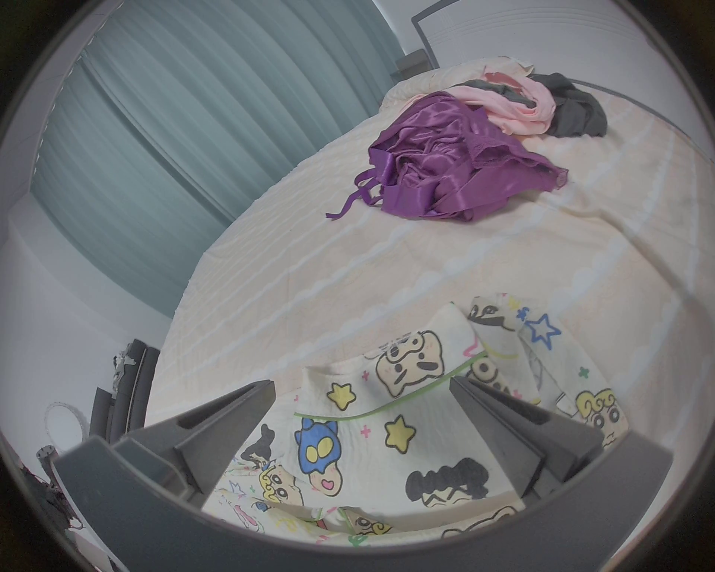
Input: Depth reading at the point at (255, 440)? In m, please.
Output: 0.146
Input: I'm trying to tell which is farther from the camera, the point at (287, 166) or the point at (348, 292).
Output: point at (287, 166)
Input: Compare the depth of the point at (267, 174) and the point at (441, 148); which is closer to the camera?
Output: point at (441, 148)
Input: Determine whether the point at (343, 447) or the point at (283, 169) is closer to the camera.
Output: point at (343, 447)
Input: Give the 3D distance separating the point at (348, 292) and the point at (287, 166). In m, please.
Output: 1.345
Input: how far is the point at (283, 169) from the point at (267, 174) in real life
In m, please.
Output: 0.119
